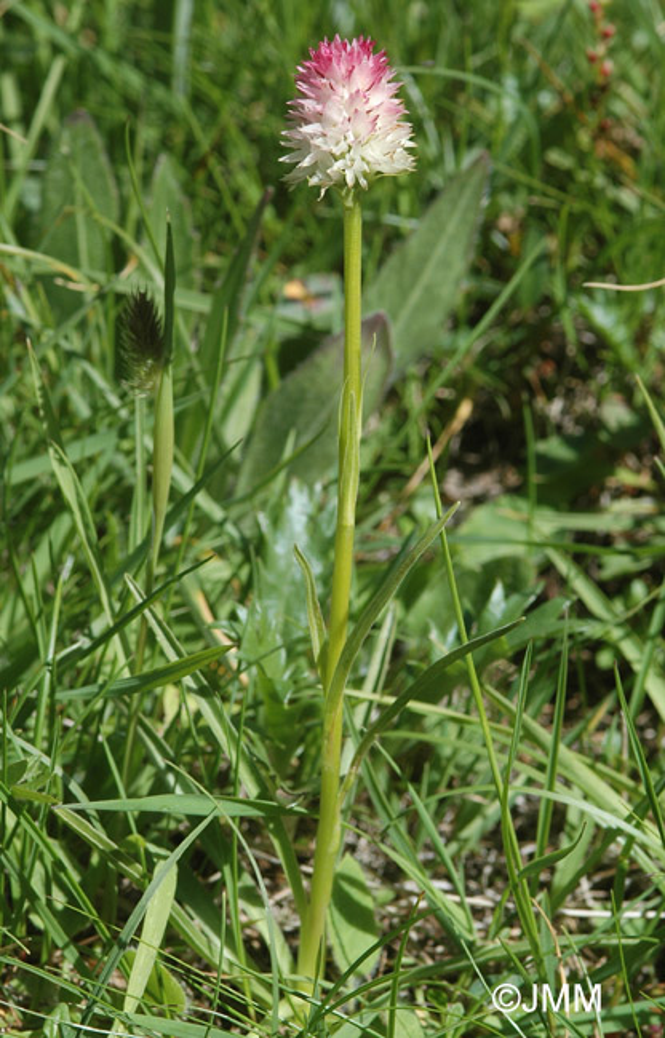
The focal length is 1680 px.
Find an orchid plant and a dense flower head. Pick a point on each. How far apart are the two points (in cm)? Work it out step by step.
Orchid plant: pixel (346, 163), depth ≈ 26.2 cm
Dense flower head: pixel (347, 118), depth ≈ 26.3 cm
Difference in the image plane ≈ 0.7 cm
Depth difference = 26.3 - 26.2 = 0.1 cm
Distance = √(difference in the image plane² + depth difference²) = √(0.7² + 0.1²) = 0.7 cm
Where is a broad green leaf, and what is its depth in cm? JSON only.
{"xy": [189, 807], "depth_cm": 29.7}
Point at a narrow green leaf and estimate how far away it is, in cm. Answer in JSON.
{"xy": [74, 499], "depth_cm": 32.1}
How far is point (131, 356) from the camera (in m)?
0.29
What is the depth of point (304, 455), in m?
0.41
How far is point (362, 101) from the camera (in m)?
0.26
